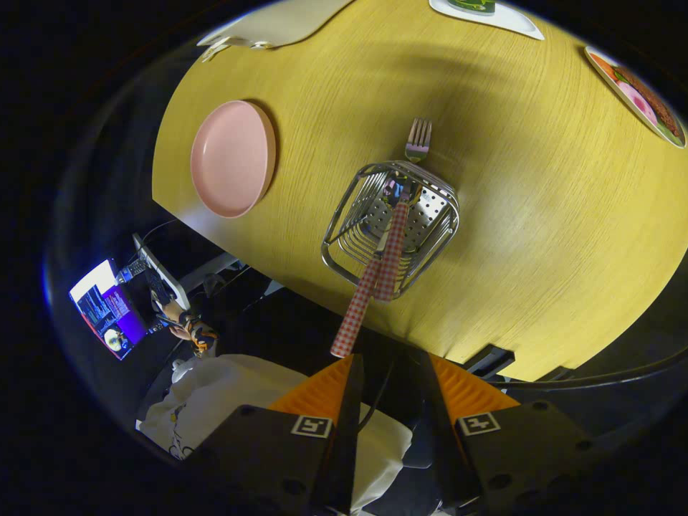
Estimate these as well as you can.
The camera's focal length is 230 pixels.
Compute the depth of the point at x=315, y=401 in camera coordinates.
Answer:
I'd estimate 3.3 inches.
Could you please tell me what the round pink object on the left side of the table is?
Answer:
A pink plate or shallow dish
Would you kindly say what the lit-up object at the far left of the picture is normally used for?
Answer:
Displaying computer content
quick q: the point at x=537, y=193 farther from cam than the plate at x=232, y=158? Reply YES or NO.
Answer:
NO.
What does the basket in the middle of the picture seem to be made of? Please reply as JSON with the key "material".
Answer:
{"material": "metal"}
What's the z-distance of the point at x=486, y=390 from the camera?
Answer:
The camera is 3.0 inches from the point at x=486, y=390.
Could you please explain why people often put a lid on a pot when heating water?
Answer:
A lid traps heat and steam, so the water boils faster and less energy is wasted.
Estimate the distance between the camera and the point at x=418, y=140.
Answer:
It's about 7.4 inches away.
